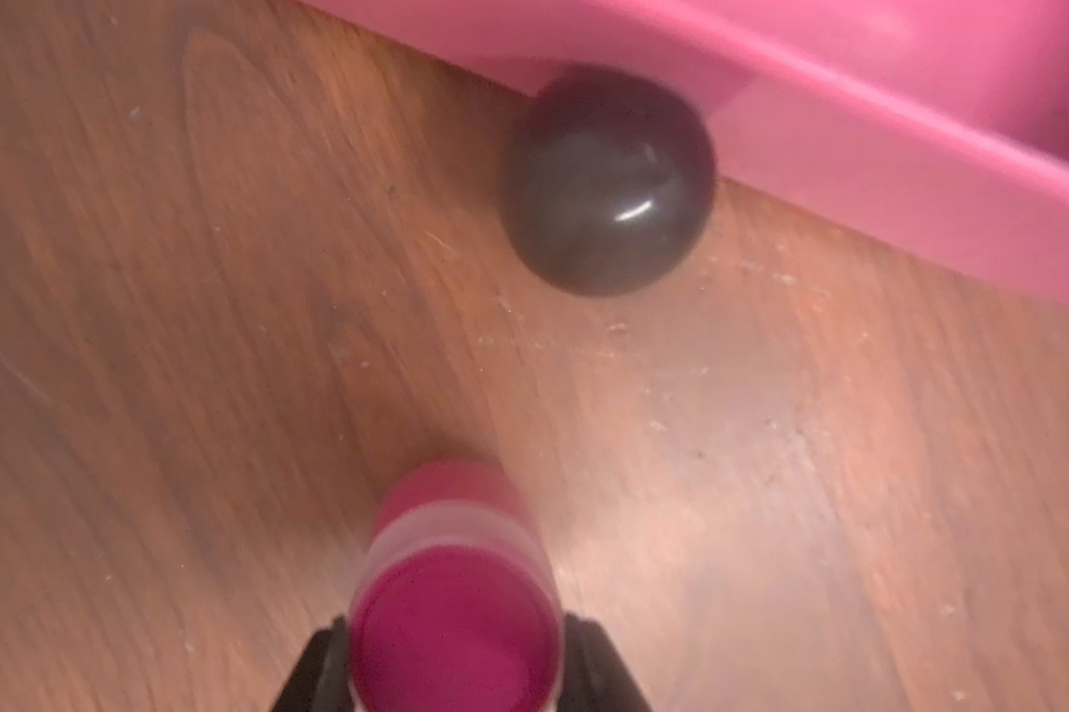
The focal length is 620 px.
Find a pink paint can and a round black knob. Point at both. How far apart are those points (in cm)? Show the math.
Pink paint can: at (455, 658), depth ≈ 8.5 cm
Round black knob: at (608, 180), depth ≈ 8.4 cm
Gap in the image plane ≈ 6.4 cm
Depth gap = 8.5 - 8.4 = 0.1 cm
Total distance = sqrt(gap in the image plane^2 + depth gap^2) = sqrt(6.4^2 + 0.1^2) = 6.4 cm
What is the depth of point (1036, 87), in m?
0.119
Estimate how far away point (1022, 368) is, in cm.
12.6
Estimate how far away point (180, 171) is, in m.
0.122
